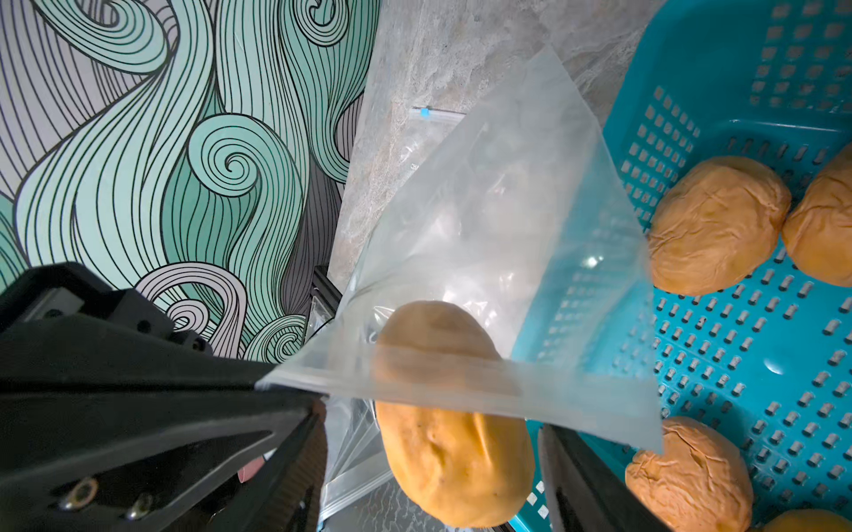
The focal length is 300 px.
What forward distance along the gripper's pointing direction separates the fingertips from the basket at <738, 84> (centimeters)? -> The basket at <738, 84>: 16.9 centimeters.
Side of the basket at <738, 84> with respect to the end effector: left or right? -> Right.
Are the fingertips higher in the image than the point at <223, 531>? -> Yes.
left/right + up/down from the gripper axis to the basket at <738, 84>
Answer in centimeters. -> Move the gripper 20.3 centimeters right and 9.9 centimeters up.
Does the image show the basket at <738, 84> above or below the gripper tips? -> In the image, the basket at <738, 84> is above the gripper tips.
